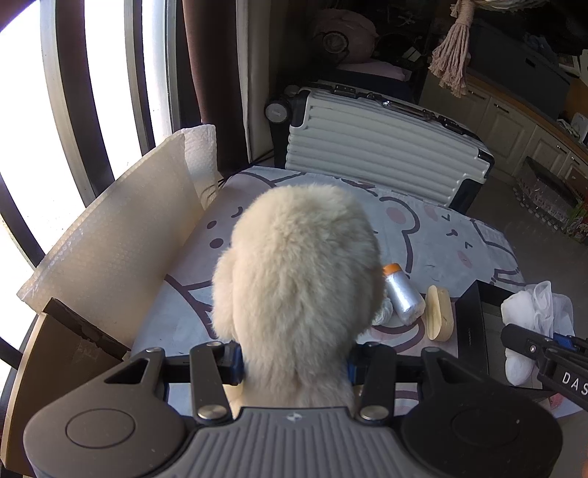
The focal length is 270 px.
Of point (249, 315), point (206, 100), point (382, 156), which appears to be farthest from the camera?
point (382, 156)

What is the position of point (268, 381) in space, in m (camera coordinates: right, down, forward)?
(-0.009, 0.046, 0.100)

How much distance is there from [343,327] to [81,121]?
40.7 centimetres

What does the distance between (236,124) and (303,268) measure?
535 mm

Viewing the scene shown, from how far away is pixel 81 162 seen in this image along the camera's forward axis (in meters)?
0.280

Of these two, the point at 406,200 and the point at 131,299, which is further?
the point at 406,200

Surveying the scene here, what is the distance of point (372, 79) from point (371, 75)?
0.041 ft

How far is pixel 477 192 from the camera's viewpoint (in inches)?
21.23

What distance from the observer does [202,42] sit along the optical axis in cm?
33.9

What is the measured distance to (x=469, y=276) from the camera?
47.2 centimetres

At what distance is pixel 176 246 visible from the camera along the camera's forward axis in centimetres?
46.4

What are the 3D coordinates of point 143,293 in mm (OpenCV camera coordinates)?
(-235, 45, 387)

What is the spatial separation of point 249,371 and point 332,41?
0.788 meters

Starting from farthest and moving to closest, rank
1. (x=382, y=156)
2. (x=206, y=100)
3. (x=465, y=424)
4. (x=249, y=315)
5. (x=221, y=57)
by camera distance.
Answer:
(x=382, y=156), (x=206, y=100), (x=221, y=57), (x=249, y=315), (x=465, y=424)

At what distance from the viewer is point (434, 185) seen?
561mm

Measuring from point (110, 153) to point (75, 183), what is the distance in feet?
0.305

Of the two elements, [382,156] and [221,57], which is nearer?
[221,57]

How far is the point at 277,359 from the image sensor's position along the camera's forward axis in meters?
0.100

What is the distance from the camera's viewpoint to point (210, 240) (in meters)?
0.471

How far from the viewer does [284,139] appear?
588mm

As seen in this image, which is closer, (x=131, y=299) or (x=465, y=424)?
(x=465, y=424)

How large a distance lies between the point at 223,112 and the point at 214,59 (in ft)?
0.415

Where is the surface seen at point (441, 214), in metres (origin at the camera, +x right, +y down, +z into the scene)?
(0.356, -0.120, 0.573)
